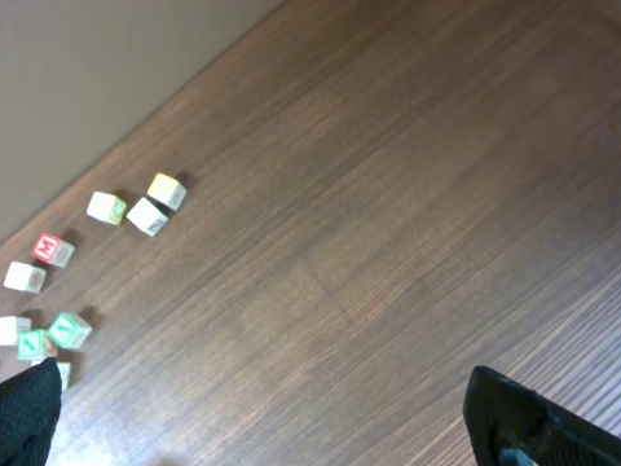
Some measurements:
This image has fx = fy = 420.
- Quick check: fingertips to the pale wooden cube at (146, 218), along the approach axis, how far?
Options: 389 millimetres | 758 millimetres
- 389 millimetres
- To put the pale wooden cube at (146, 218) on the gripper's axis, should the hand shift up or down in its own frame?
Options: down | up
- down
